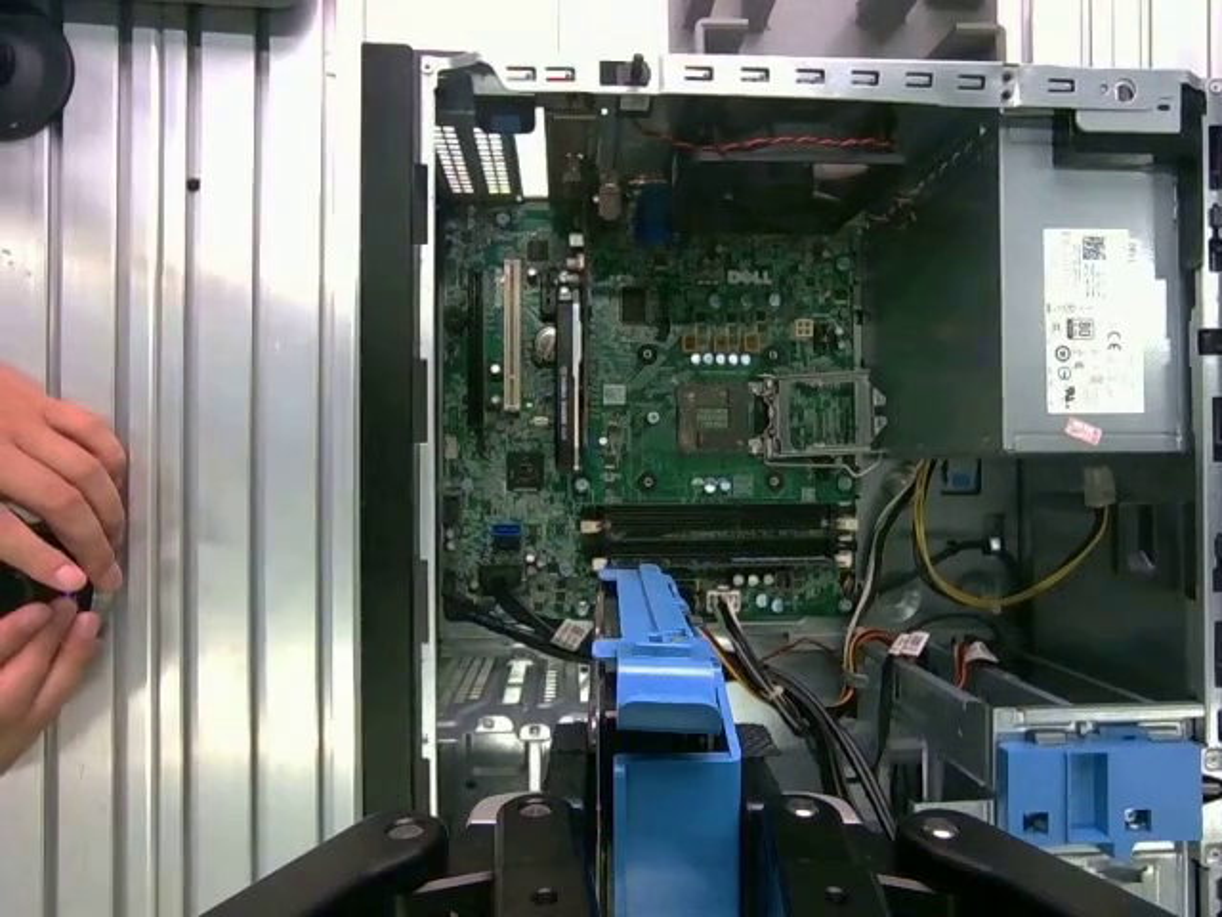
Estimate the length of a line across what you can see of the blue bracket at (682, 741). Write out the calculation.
Real size: about 2.0 cm
Edge pixels: (617, 746), (735, 737)
Apparent size = sqrt((735 - 617)^2 + (746 - 737)^2) = 118 px
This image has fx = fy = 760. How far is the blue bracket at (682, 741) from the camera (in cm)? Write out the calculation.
Distance = focal length * real size / apparent size = 760 * 2.0 / 118 = 12.9 cm
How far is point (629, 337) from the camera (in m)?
0.45
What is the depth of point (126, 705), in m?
0.45
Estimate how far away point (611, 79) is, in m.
0.29
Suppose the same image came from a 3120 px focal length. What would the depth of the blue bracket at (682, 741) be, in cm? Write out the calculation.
Distance = focal length * real size / apparent size = 3120 * 2.0 / 118 = 52.9 cm
